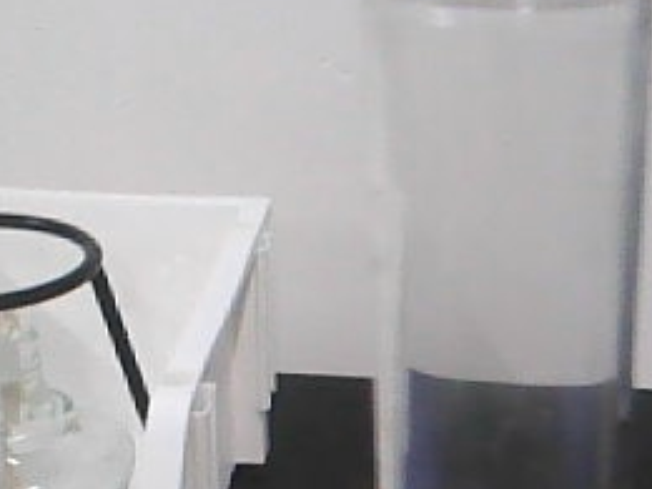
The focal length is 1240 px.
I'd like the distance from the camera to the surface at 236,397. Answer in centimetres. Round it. The camera is 50 centimetres from the surface at 236,397.
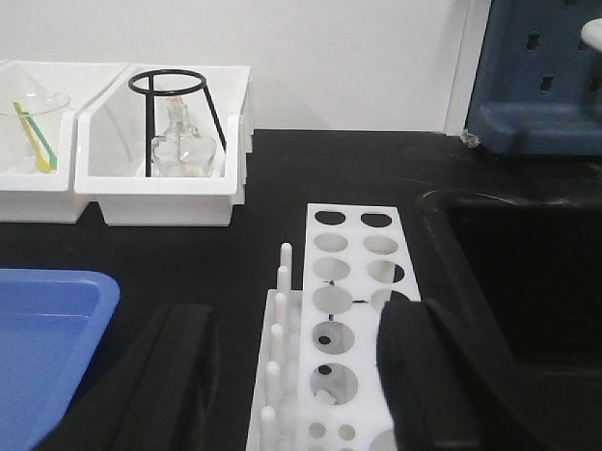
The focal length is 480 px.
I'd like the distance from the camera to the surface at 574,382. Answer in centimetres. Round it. The camera is 69 centimetres from the surface at 574,382.
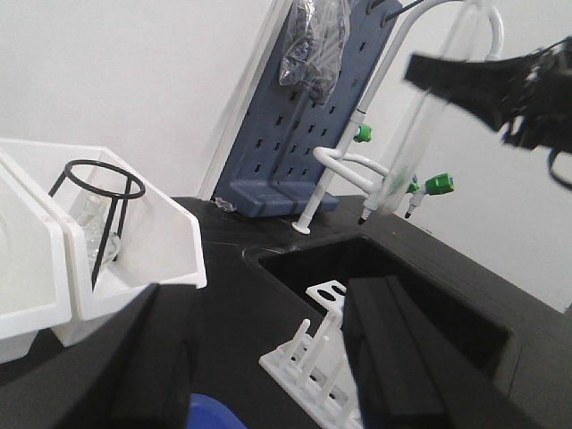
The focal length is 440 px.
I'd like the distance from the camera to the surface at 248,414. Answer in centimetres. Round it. The camera is 43 centimetres from the surface at 248,414.
